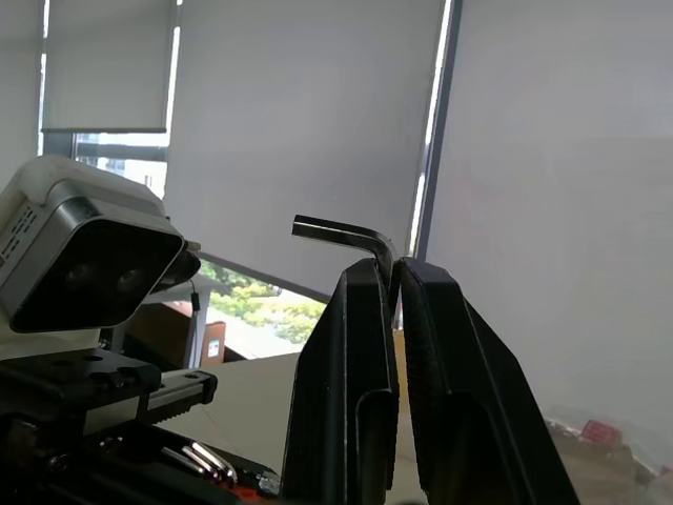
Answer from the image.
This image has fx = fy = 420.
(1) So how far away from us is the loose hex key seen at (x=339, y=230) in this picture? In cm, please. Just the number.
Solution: 11.0
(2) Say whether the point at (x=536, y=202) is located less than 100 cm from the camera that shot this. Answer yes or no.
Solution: yes
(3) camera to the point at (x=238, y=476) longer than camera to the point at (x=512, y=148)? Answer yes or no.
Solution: no
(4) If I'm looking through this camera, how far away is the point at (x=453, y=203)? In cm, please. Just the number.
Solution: 90.1
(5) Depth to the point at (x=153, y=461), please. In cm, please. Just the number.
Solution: 11.7
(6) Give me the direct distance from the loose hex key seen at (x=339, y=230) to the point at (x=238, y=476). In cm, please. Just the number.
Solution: 7.9
